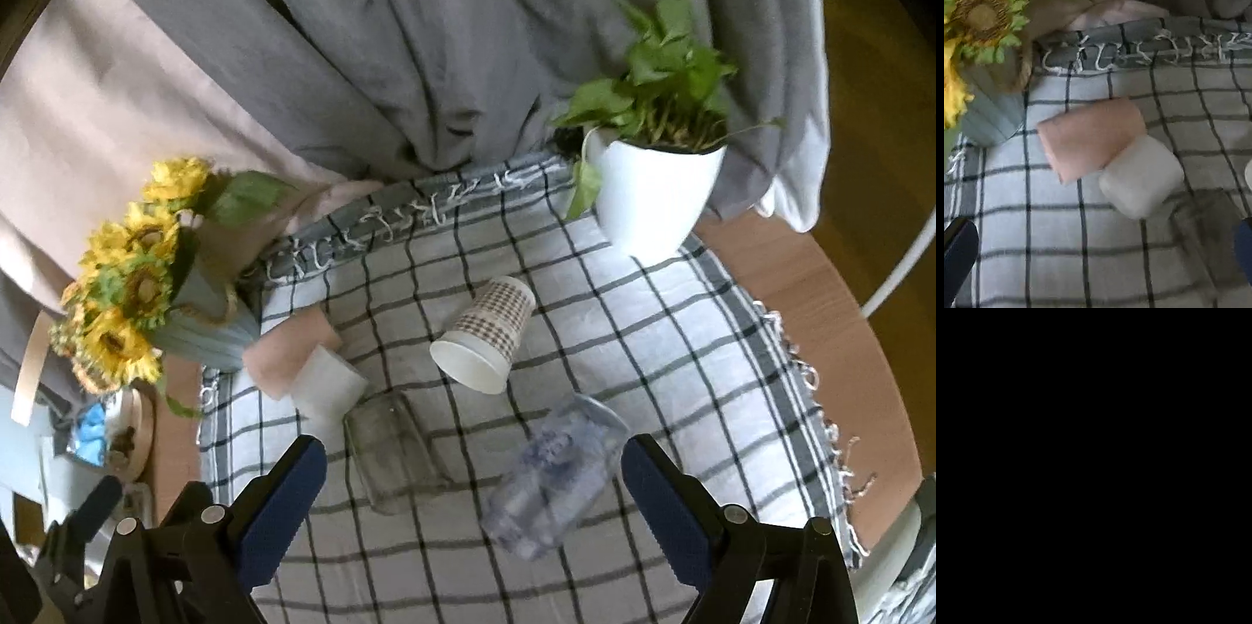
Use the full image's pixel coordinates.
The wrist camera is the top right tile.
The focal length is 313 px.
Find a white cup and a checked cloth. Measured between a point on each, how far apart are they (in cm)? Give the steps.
White cup: pixel (1143, 175), depth: about 28.6 cm
Checked cloth: pixel (1089, 294), depth: about 27.4 cm
Gap in the image plane: about 12.8 cm
Depth gap = 28.6 - 27.4 = 1.2 cm
Total distance = sqrt(gap in the image plane^2 + depth gap^2) = sqrt(12.8^2 + 1.2^2) = 12.9 cm
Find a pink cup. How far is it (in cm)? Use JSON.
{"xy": [1092, 136], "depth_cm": 31.6}
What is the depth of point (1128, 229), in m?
0.313
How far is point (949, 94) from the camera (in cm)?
21.2
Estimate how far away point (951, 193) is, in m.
0.356
